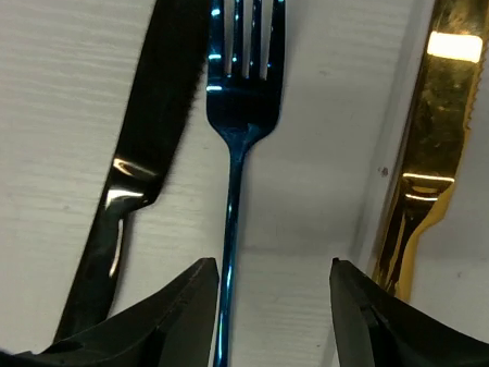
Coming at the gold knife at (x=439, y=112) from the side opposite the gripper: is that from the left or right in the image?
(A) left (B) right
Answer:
(B)
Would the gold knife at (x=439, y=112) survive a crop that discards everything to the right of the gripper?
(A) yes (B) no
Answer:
(B)
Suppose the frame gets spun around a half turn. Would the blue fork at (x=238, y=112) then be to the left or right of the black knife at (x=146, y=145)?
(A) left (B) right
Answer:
(A)
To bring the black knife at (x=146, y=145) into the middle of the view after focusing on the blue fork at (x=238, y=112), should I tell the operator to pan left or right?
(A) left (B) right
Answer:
(A)
